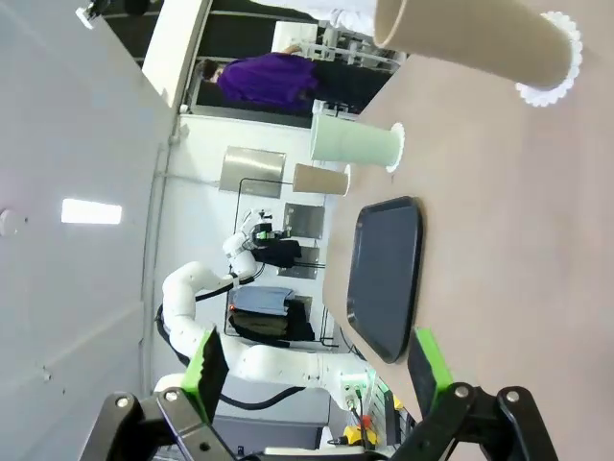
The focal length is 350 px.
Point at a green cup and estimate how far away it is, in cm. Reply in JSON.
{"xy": [340, 139], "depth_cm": 58.7}
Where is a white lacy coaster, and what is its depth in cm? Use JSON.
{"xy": [540, 98], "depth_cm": 24.9}
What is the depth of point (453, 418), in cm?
8.0
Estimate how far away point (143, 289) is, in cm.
407.8
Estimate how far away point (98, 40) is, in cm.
209.2
